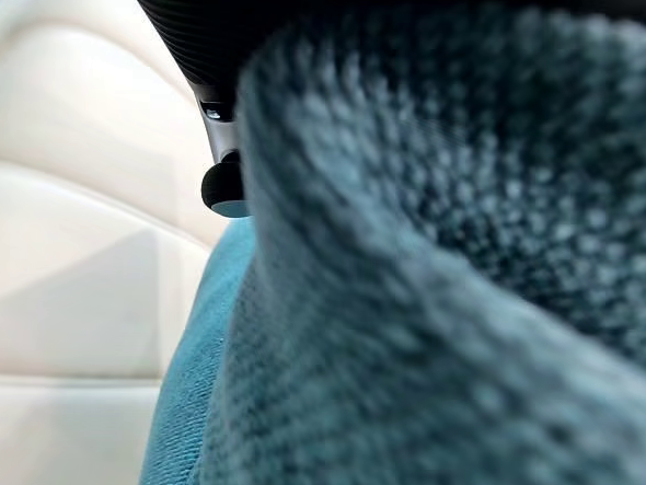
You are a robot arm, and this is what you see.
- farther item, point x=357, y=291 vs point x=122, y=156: Point x=122, y=156.
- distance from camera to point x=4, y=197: 30.9 cm.
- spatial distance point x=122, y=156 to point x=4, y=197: 10.7 cm.
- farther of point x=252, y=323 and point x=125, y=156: Point x=125, y=156.
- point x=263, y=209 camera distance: 6.3 cm.
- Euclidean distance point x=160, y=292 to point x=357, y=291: 39.3 cm.
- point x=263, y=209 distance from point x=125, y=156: 38.2 cm.
